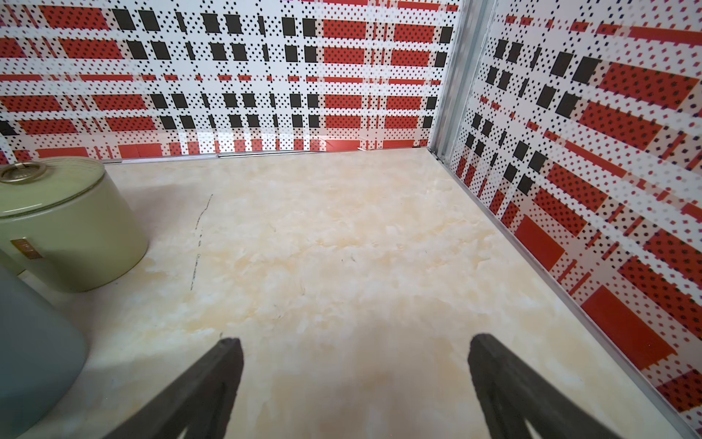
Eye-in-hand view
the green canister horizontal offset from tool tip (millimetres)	left by 224
